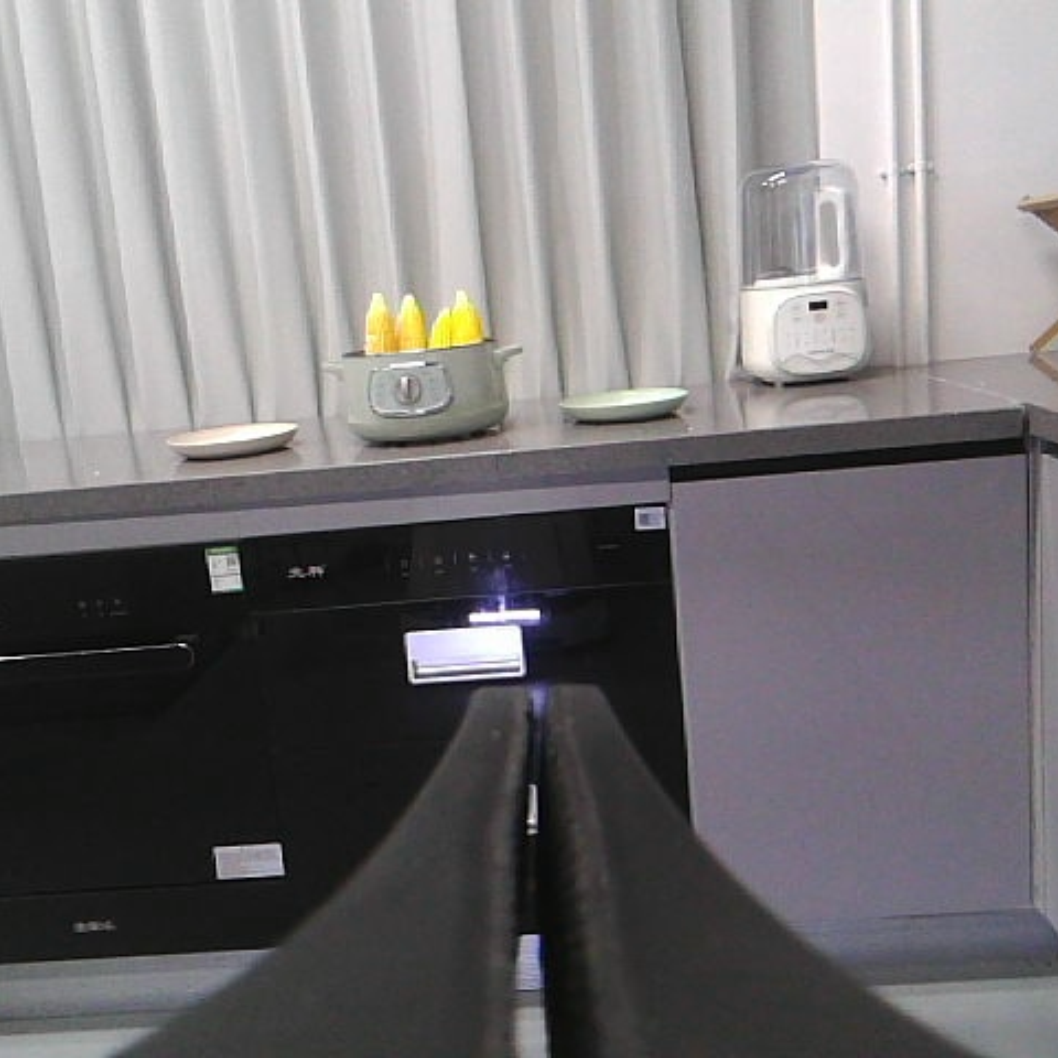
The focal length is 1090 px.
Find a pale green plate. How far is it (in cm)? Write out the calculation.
Pixel: (622, 404)
Opposite edges: (560, 409), (684, 402)
Apparent span = √((684 - 560)² + (409 - 402)²) = 124 px
True span ≈ 18.4 cm
Distance from the camera = focal length · true span / apparent span = 1090 · 18.4 / 124 = 161.7 cm
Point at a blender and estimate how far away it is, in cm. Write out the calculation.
Pixel: (801, 274)
Opposite edges: (788, 165), (807, 380)
Apparent span = √((807 - 788)² + (380 - 165)²) = 216 px
True span ≈ 36.0 cm
Distance from the camera = focal length · true span / apparent span = 1090 · 36.0 / 216 = 181.7 cm
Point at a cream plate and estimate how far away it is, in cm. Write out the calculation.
Pixel: (232, 437)
Opposite edges: (171, 449), (296, 433)
Apparent span = √((296 - 171)² + (449 - 433)²) = 126 px
True span ≈ 18.1 cm
Distance from the camera = focal length · true span / apparent span = 1090 · 18.1 / 126 = 156.6 cm
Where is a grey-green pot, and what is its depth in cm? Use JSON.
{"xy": [417, 393], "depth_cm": 152.0}
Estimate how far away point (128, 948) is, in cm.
163.1
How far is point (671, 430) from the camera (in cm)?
148.2
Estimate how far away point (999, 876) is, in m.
1.54
